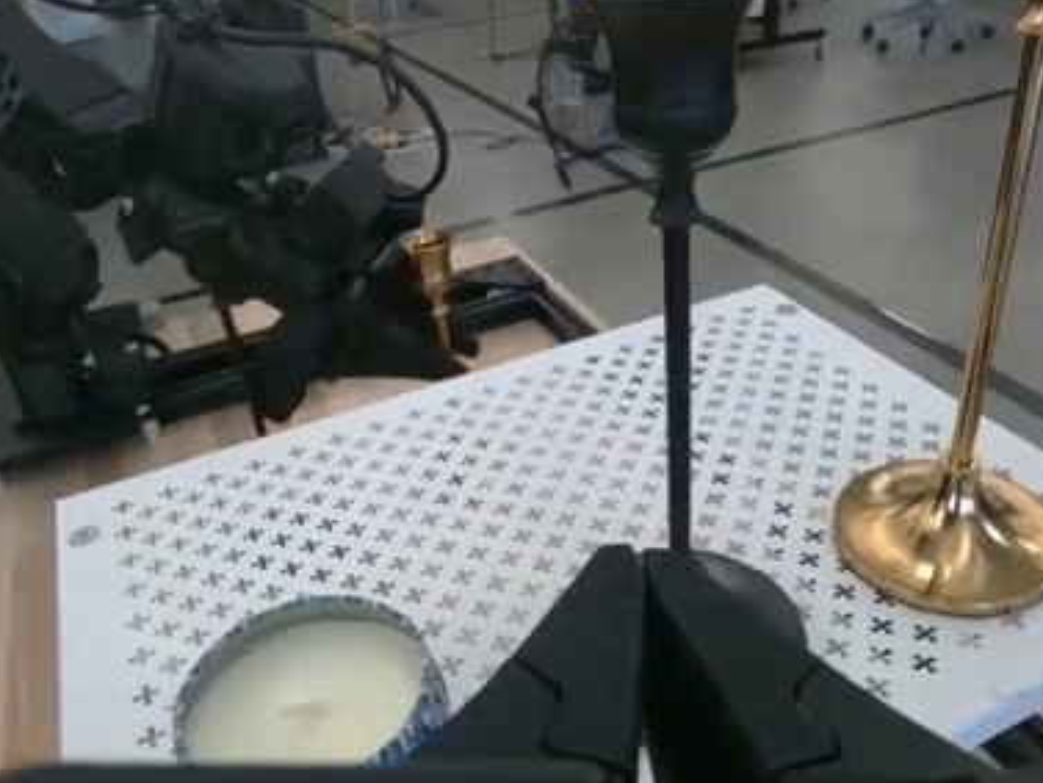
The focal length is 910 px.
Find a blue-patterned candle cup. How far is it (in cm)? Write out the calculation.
Location: (316, 690)
Edge pixels: (183, 680), (444, 680)
Size in pixels = 444 - 183 = 261 px
Real size: about 5.9 cm
Depth = focal length * real size / size in pixels = 910 * 5.9 / 261 = 20.6 cm
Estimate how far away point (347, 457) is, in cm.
33.9
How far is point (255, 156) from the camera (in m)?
0.476
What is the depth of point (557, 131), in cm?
347.6
